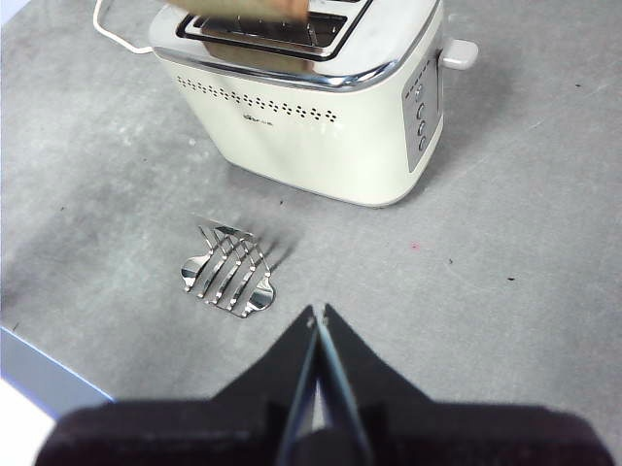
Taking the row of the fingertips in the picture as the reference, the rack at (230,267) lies above it.
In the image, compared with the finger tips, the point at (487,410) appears lower.
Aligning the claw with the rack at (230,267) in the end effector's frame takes 0.093 m left and 0.131 m down.
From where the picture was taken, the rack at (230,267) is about 0.462 m away.
